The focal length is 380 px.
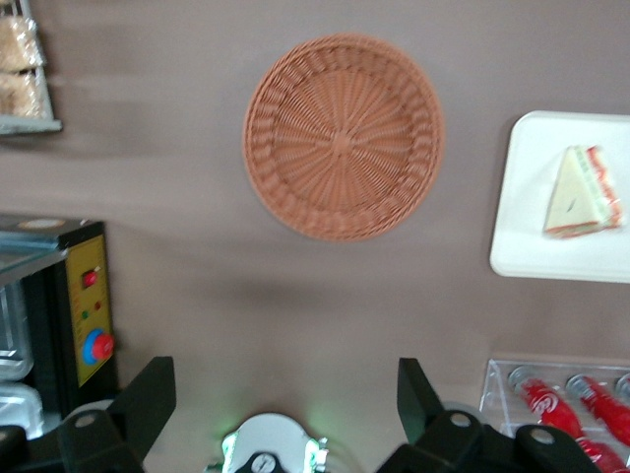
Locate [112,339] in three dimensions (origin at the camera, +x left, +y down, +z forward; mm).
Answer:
(385, 184, 714)

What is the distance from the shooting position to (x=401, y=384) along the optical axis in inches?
5.67

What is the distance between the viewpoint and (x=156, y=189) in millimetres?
639

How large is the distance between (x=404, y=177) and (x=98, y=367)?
1.994ft

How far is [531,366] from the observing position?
2.281 ft

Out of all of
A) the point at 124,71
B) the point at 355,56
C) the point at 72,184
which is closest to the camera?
the point at 355,56

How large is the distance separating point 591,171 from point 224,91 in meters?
0.574

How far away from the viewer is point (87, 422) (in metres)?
0.103

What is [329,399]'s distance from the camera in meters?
0.731

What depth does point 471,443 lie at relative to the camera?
9.5 cm

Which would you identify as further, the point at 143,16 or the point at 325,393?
the point at 325,393

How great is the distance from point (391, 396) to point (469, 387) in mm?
146

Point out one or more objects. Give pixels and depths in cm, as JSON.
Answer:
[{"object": "tray", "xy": [536, 197], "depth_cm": 62.1}, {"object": "basket", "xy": [344, 136], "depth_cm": 59.2}, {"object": "sandwich", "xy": [583, 192], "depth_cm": 56.6}]

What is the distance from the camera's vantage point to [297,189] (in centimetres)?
61.7

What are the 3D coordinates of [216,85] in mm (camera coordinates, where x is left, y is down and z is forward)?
(159, -244, 594)

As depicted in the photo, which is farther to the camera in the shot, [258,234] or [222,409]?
[222,409]

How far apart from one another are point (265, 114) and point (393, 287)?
1.168 ft

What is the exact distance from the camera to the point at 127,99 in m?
0.604
